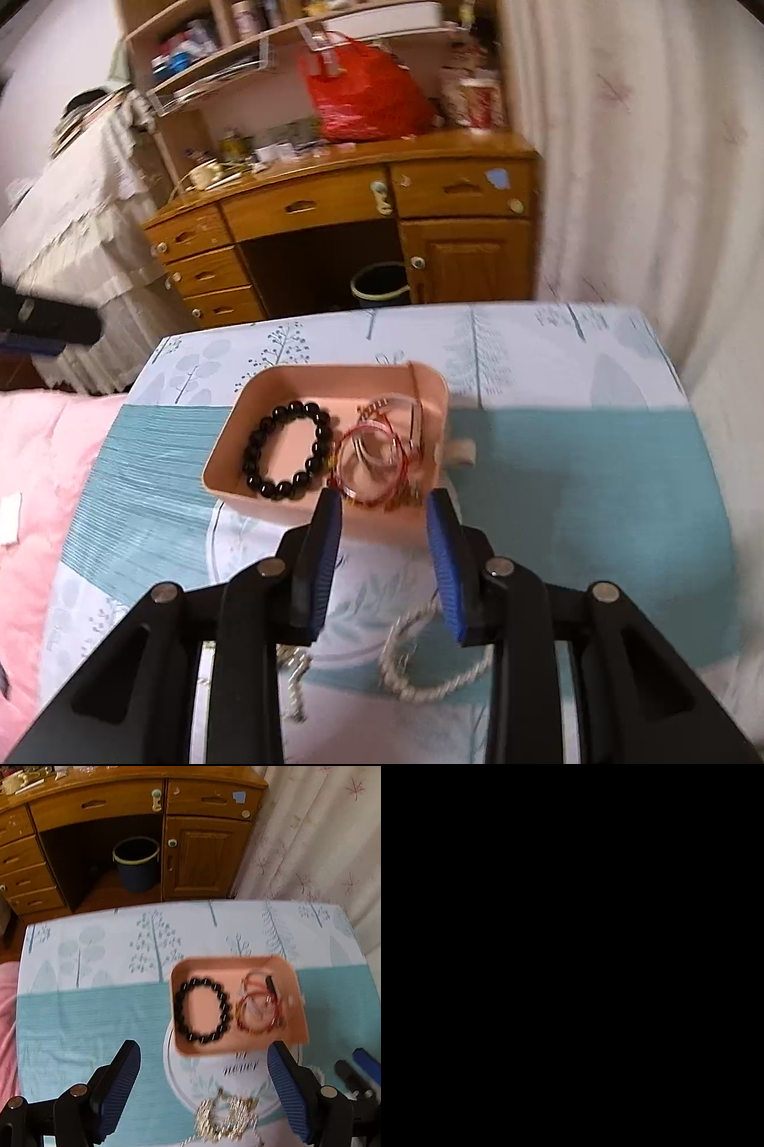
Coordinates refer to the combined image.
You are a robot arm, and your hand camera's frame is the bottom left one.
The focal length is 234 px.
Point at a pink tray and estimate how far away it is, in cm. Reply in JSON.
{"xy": [297, 994], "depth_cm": 30.6}
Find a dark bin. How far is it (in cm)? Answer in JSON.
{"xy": [136, 863], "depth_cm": 96.7}
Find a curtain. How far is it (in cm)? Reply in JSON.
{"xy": [373, 842], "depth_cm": 32.8}
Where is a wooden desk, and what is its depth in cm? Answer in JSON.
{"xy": [111, 823], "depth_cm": 95.1}
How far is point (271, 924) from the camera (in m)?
0.400
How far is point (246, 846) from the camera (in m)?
0.853
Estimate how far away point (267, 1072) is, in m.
0.309
